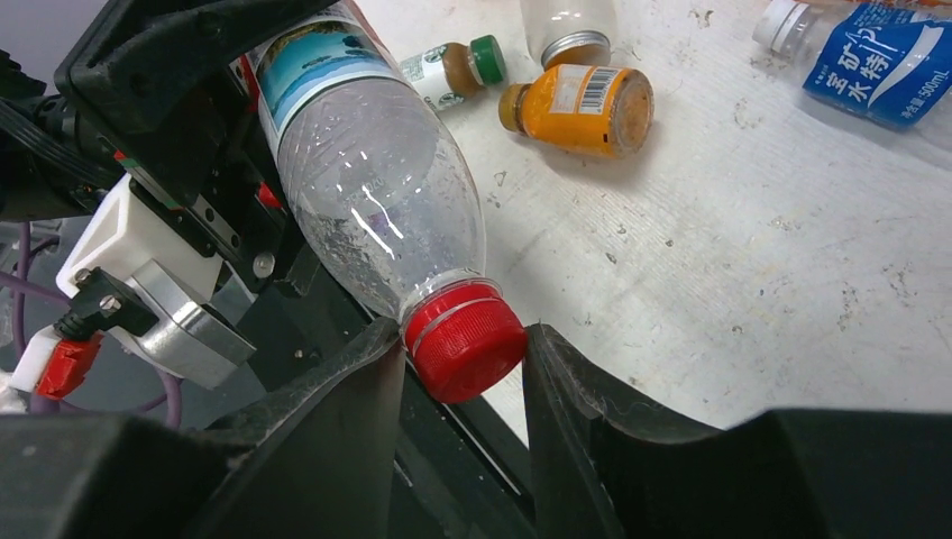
(1) Measure the width of the orange bottle at column 583, row 109 from the image.
Solution: 60 mm
(2) How long is it, the orange bottle at column 583, row 109?
Solution: 121 mm
(3) Estimate the distance between the camera and the green cap at column 484, row 45.
Solution: 412 mm
(4) How far does the orange bottle at column 583, row 109 lie from the point of view of this shot?
Solution: 340 mm
(5) Can you measure the orange bottle at column 583, row 109 to the green cap at column 484, row 45?
Solution: 126 mm
